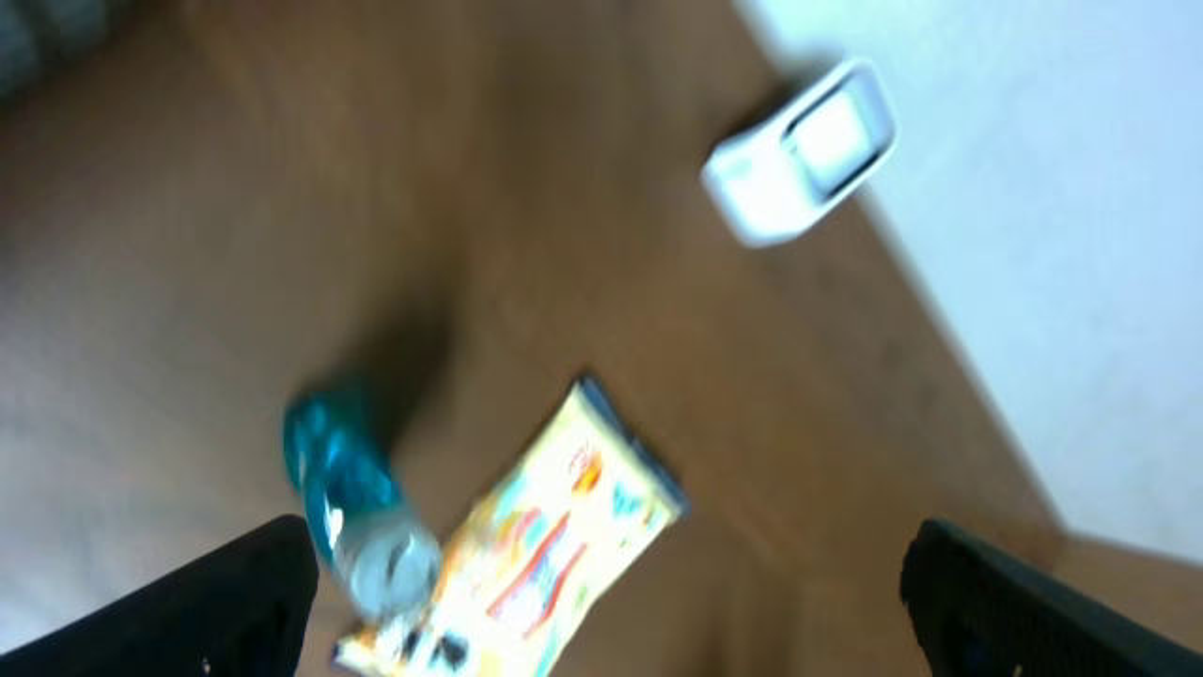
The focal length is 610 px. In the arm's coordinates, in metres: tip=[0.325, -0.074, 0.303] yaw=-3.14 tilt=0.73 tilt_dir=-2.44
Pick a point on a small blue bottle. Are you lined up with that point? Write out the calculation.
Small blue bottle: pixel (348, 499)
Going straight down, the gripper lands at: (299, 389)
Gap right in the picture ≈ 0.000 m
Gap up in the picture ≈ -0.034 m
Picture right, in the arm's axes = (cos(yaw), sin(yaw)) = (cos(-3.14), sin(-3.14)) = (-1.000, -0.002)
Picture up, in the arm's axes = (-sin(yaw), cos(yaw)) = (0.002, -1.000)
Move = gap right * picture right + gap up * picture up = 0.000 * (-1.000, -0.002) + (-0.034) * (0.002, -1.000) = (0.000, 0.034) m
Goal = tip + move = (0.325, -0.074) + (0.000, 0.034) = (0.325, -0.040) m
Length of the move = sqrt(0.000^2 + 0.034^2) = 0.034 m
Lined up (within 0.02 m)? 0.034 >= 0.02, so no
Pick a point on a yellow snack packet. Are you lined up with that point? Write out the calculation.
Yellow snack packet: pixel (536, 546)
Going straight down, the gripper lands at: (299, 389)
Gap right in the picture ≈ 0.134 m
Gap up in the picture ≈ -0.103 m
Picture right, in the arm's axes = (cos(yaw), sin(yaw)) = (cos(-3.14), sin(-3.14)) = (-1.000, -0.002)
Picture up, in the arm's axes = (-sin(yaw), cos(yaw)) = (0.002, -1.000)
Move = gap right * picture right + gap up * picture up = 0.134 * (-1.000, -0.002) + (-0.103) * (0.002, -1.000) = (-0.134, 0.103) m
Goal = tip + move = (0.325, -0.074) + (-0.134, 0.103) = (0.191, 0.029) m
Length of the move = sqrt((-0.134)^2 + 0.103^2) = 0.169 m
Lined up (within 0.02 m)? 0.169 >= 0.02, so no
